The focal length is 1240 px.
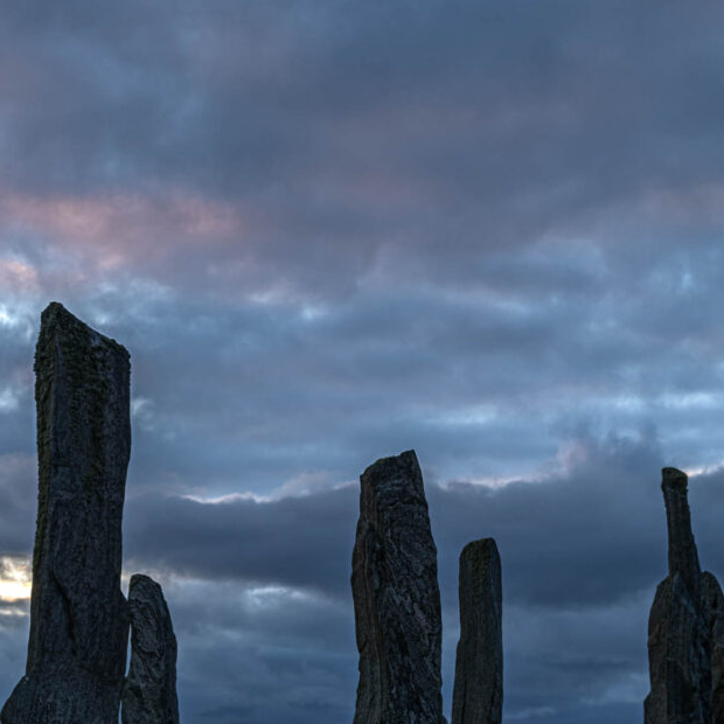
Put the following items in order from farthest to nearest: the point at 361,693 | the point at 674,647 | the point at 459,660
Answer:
1. the point at 459,660
2. the point at 674,647
3. the point at 361,693

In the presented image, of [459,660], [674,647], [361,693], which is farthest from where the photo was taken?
[459,660]

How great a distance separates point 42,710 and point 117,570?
3.72 metres

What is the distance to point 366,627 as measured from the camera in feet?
72.7

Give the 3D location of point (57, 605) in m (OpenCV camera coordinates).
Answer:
(-6.61, 5.30, 26.67)

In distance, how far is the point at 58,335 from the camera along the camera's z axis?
93.9 feet

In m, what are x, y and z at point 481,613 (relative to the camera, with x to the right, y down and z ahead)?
(3.09, 6.52, 32.12)

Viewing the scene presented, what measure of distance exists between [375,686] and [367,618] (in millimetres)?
1189

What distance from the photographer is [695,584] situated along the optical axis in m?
27.3

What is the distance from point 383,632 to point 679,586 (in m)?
8.54

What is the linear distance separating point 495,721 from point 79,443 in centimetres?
1286

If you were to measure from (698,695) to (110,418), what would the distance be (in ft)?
47.6

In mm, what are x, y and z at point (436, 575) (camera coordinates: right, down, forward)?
(1329, 3842, 22340)

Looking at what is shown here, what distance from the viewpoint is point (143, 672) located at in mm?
36446

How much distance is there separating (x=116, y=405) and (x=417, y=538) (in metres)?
9.89

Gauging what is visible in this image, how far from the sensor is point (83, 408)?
28634 millimetres

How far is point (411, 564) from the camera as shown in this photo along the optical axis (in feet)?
72.7

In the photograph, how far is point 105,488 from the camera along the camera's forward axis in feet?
93.0

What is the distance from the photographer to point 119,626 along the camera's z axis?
90.4 feet

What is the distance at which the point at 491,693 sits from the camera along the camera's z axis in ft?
104

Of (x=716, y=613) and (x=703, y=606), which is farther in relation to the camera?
(x=716, y=613)

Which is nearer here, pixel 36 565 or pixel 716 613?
pixel 36 565

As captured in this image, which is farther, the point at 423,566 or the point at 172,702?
the point at 172,702
